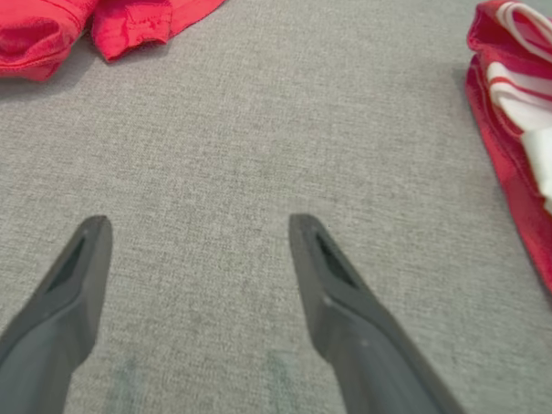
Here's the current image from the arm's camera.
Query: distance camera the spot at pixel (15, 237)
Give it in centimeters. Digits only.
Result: 15.6
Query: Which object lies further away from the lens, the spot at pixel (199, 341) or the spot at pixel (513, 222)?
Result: spot at pixel (513, 222)
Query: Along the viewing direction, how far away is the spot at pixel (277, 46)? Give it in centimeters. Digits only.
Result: 24.9
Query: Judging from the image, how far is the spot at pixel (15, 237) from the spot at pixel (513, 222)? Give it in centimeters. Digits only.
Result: 18.9
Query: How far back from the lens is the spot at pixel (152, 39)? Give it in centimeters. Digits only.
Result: 22.6
